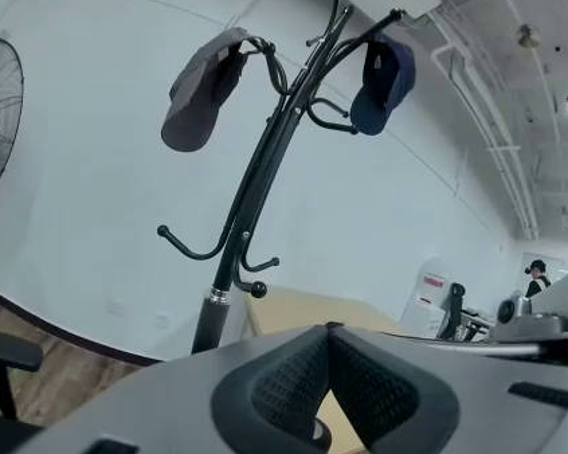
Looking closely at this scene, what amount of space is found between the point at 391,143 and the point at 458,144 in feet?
3.83

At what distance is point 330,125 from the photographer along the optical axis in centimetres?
37.2

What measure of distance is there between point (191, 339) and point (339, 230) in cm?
123.8

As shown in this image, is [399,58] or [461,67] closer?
[399,58]

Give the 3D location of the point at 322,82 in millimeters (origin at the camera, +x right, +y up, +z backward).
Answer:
(228, 999, -1212)

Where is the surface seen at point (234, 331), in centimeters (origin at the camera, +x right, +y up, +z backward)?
(-34.5, -67.8, -127.2)

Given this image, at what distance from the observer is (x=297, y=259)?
1336 mm

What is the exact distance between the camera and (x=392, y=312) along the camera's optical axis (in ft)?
5.49

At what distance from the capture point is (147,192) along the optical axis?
104.2 centimetres

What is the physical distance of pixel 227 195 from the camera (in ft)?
3.81

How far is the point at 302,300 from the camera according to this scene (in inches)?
47.67

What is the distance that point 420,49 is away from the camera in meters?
1.34

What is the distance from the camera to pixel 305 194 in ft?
4.23

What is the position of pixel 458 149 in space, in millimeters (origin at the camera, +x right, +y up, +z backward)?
(1951, 918, -1702)

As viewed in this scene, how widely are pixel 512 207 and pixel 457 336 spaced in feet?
10.00

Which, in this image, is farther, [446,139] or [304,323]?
[446,139]

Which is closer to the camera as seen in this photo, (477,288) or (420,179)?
(420,179)

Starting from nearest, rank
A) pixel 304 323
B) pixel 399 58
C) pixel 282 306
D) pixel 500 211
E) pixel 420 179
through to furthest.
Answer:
pixel 399 58 → pixel 304 323 → pixel 282 306 → pixel 420 179 → pixel 500 211

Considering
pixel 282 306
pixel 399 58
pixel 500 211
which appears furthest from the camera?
pixel 500 211

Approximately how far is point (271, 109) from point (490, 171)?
10.529 feet

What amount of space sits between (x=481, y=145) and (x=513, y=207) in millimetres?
2128

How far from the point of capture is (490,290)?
2507 mm

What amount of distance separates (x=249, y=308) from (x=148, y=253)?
656mm
